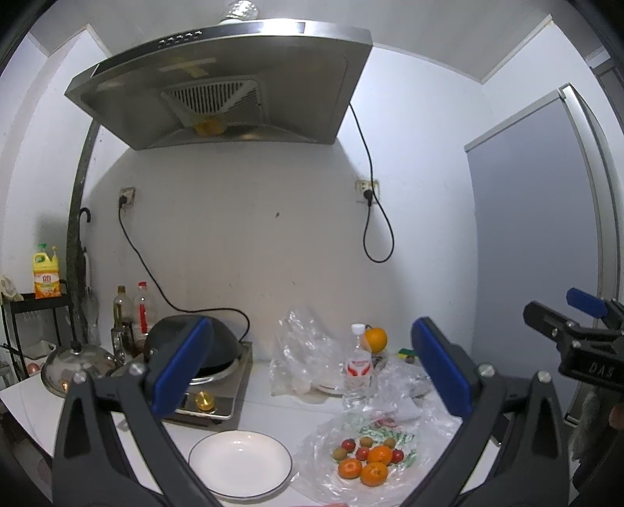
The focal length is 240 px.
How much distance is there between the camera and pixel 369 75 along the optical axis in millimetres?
911

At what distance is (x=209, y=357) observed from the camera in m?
0.530

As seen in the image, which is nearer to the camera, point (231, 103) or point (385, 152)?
point (231, 103)

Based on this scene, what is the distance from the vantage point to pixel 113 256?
76.3cm

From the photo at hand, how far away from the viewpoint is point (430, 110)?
927mm

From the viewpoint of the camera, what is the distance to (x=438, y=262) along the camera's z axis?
2.874 feet

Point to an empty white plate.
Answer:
(240,464)

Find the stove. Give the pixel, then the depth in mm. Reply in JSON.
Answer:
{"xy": [218, 394], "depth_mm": 422}

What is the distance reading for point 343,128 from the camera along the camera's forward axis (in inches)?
34.54

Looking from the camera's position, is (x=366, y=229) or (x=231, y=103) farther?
(x=366, y=229)

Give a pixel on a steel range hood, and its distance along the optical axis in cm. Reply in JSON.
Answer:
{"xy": [222, 82], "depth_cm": 53.8}

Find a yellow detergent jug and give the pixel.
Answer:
[46,273]

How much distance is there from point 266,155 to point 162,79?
48.9 cm

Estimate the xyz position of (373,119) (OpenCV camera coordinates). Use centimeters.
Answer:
(27.4, -56.7, 89.3)

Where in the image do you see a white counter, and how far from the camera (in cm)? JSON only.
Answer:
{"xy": [273, 413], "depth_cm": 47.2}

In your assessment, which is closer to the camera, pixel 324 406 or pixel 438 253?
pixel 324 406

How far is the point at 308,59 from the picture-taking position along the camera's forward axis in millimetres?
429

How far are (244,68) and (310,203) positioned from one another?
1.684ft

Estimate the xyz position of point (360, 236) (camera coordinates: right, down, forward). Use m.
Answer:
(0.182, -0.055, 0.854)

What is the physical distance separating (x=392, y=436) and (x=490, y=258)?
0.609 metres

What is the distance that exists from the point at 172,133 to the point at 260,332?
2.855 ft

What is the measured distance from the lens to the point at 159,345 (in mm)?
493
